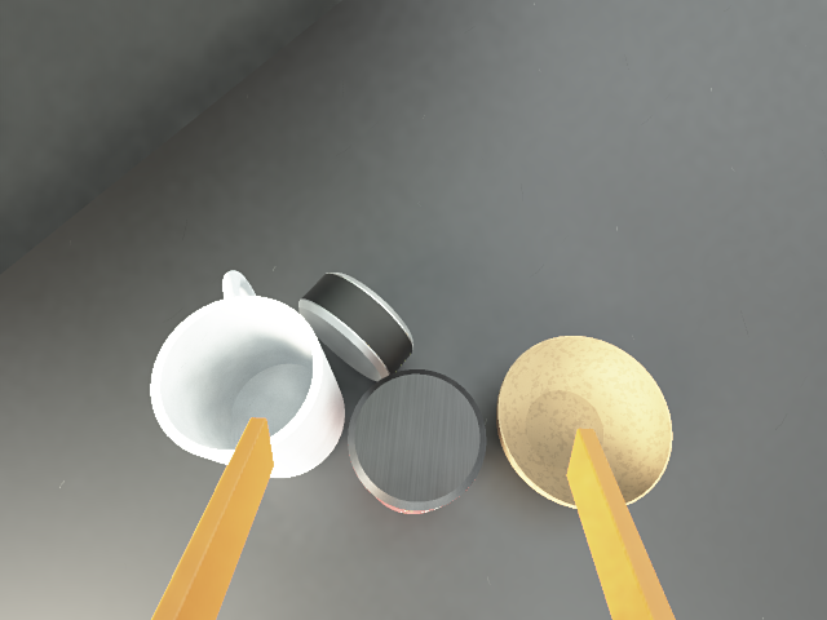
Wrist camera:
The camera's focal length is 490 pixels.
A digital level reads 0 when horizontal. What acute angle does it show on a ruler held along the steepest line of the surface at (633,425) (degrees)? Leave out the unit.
48

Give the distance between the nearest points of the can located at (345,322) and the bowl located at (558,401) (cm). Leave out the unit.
6.6

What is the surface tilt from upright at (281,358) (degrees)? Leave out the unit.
2

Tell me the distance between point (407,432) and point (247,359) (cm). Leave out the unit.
14.9

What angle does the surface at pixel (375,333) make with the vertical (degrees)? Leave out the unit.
56

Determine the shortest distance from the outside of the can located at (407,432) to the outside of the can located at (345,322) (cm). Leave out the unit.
1.6

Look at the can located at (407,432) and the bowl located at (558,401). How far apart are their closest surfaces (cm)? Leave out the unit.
2.1

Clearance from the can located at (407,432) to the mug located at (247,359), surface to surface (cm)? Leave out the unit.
1.9

